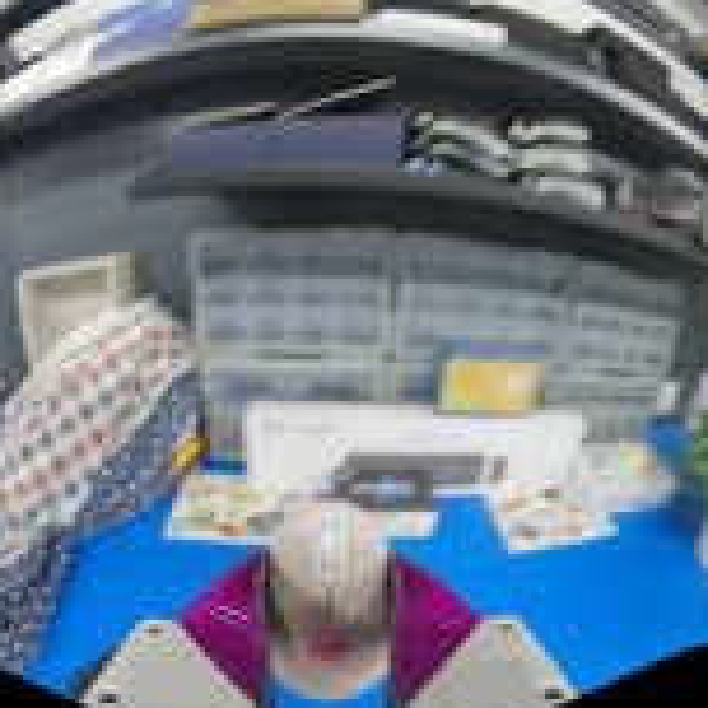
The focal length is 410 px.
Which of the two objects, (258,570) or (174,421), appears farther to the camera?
(174,421)

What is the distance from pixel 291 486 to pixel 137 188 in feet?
1.55

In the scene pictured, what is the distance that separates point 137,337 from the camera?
0.56 metres

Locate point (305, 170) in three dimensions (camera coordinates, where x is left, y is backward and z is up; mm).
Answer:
(46, -381, 188)

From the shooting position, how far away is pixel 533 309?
0.59 metres

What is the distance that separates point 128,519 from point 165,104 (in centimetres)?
72.7

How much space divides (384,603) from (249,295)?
1.679ft

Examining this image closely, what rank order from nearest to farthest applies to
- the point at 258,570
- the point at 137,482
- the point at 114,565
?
the point at 258,570 → the point at 114,565 → the point at 137,482

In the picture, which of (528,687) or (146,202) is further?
(146,202)

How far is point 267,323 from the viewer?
591mm

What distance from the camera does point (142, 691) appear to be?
2.13 inches

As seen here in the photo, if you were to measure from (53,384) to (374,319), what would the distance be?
20.52 inches

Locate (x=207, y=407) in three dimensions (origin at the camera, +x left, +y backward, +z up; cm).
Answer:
(23.8, -62.9, -8.4)

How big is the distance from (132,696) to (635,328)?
796 millimetres

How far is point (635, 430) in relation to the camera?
685 mm

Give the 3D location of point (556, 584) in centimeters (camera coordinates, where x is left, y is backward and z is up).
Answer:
(-28.3, -43.4, -29.9)

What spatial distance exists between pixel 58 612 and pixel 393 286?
637 millimetres

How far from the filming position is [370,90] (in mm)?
420

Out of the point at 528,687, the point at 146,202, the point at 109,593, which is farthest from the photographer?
the point at 146,202

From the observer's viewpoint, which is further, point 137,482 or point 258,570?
point 137,482

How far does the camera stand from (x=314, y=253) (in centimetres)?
55.2

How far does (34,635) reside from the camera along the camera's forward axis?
0.26 metres

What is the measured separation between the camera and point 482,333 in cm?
60.4
